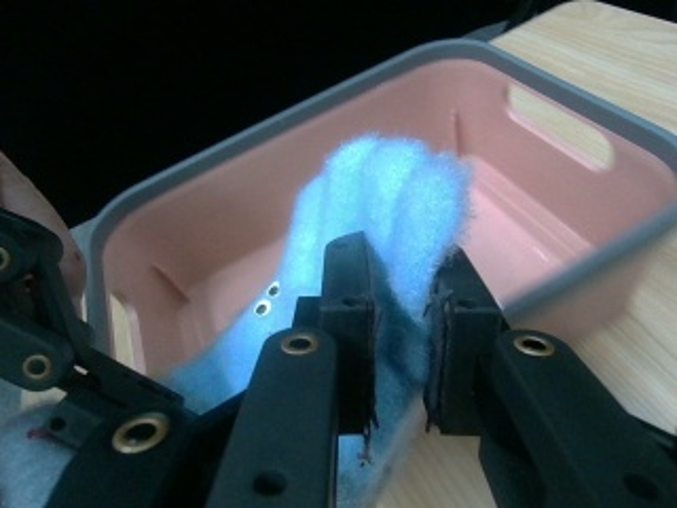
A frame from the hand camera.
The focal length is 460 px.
measured distance the spot at pixel (396,348) to the spot at pixel (587,180) (m) = 0.208
distance from camera to the spot at pixel (396,348) (m) = 0.091
the spot at pixel (587,180) camera range (m) = 0.248
lens-to-spot at pixel (409,278) distance (m) = 0.090
dist the spot at pixel (13,252) to the spot at pixel (409,278) (m) = 0.068
the spot at pixel (75,337) z distance from camera (m) = 0.081
the spot at pixel (22,369) camera distance (m) = 0.074
line length the spot at pixel (75,337) to the spot at pixel (22,369) (m) = 0.009
